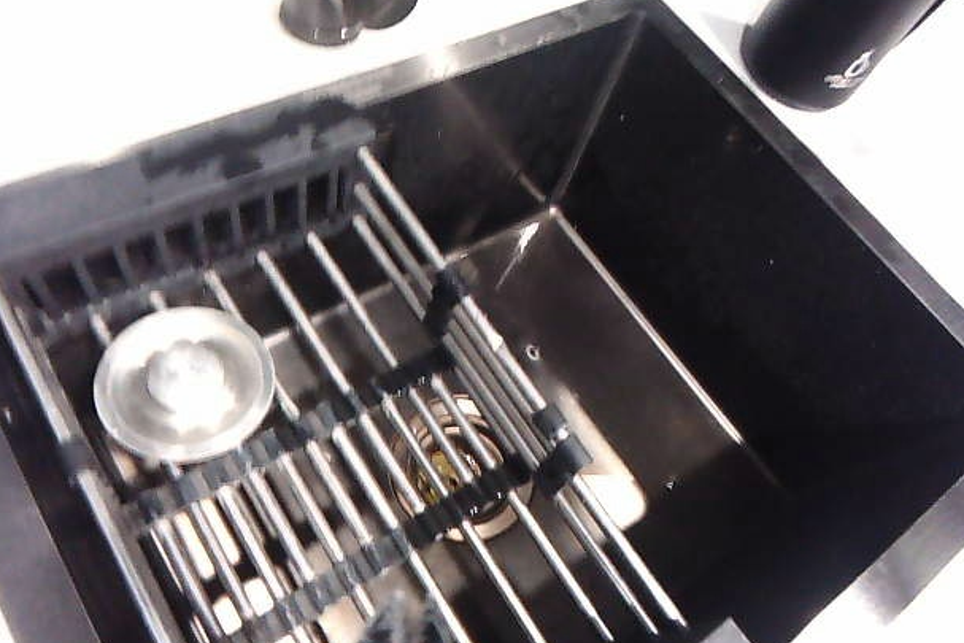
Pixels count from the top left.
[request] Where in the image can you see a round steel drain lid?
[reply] [183, 385]
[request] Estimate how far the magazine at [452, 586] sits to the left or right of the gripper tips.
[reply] I can't answer that: there isn't a magazine in the photo.
